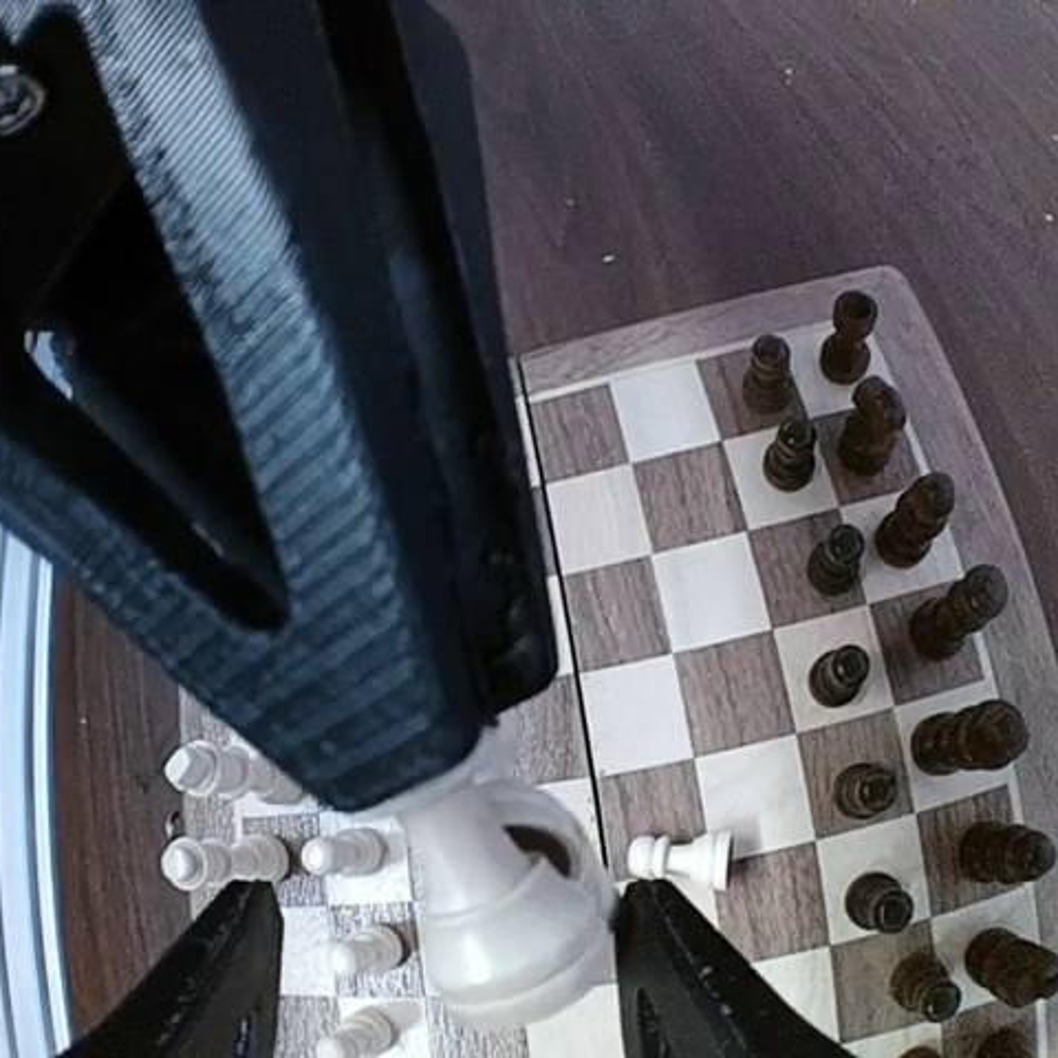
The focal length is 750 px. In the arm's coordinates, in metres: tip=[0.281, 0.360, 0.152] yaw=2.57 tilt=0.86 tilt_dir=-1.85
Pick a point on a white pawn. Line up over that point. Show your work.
White pawn: pixel (653, 858)
Going straight down, the gripper lands at: (592, 862)
Error right in the image ≈ 0.021 m
Error up in the image ≈ 0.002 m
Image right, in the arm's axes = (cos(yaw), sin(yaw)) = (cos(2.57), sin(2.57)) = (-0.841, 0.541)
Image up, in the arm's axes = (-sin(yaw), cos(yaw)) = (-0.541, -0.841)
Move = error right × image right + error up × image up = 0.021 × (-0.841, 0.541) + 0.002 × (-0.541, -0.841) = (-0.019, 0.010) m
Target = tip + move = (0.281, 0.360) + (-0.019, 0.010) = (0.262, 0.370) m
Distance to move = √((-0.019)² + 0.010²) = 0.021 m
Lined up before the move (within 0.02 m)? 0.021 ≥ 0.02, so no
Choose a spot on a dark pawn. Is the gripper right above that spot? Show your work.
Dark pawn: pixel (907, 530)
Going straight down, the gripper lands at: (592, 862)
Error right in the image ≈ 0.100 m
Error up in the image ≈ 0.077 m
Image right, in the arm's axes = (cos(yaw), sin(yaw)) = (cos(2.57), sin(2.57)) = (-0.841, 0.541)
Image up, in the arm's axes = (-sin(yaw), cos(yaw)) = (-0.541, -0.841)
Move = error right × image right + error up × image up = 0.100 × (-0.841, 0.541) + 0.077 × (-0.541, -0.841) = (-0.126, -0.011) m
Target = tip + move = (0.281, 0.360) + (-0.126, -0.011) = (0.155, 0.349) m
Distance to move = √((-0.126)² + (-0.011)²) = 0.126 m
Lined up (within 0.02 m)? 0.126 ≥ 0.02, so no
